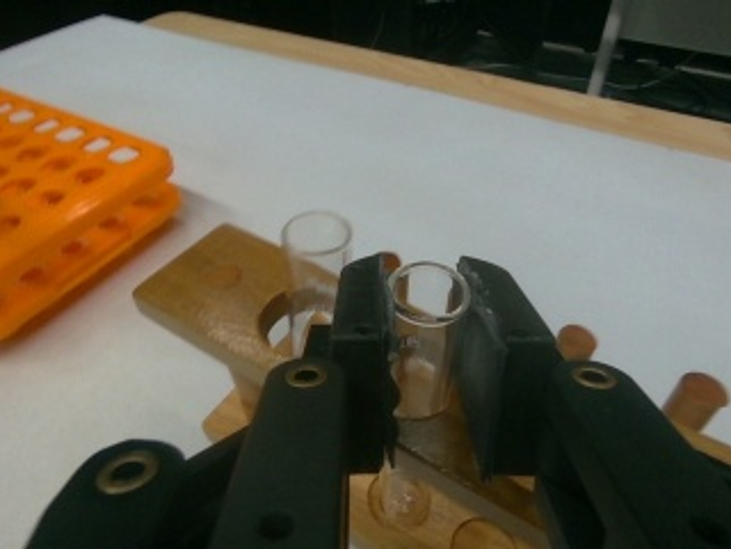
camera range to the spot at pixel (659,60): 178.6 cm
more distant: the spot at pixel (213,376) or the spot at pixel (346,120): The spot at pixel (346,120)
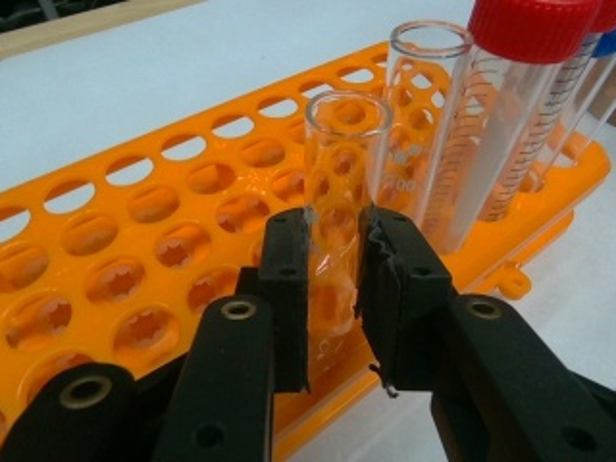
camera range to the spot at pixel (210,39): 32.0 cm
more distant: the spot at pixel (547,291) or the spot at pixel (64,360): The spot at pixel (547,291)
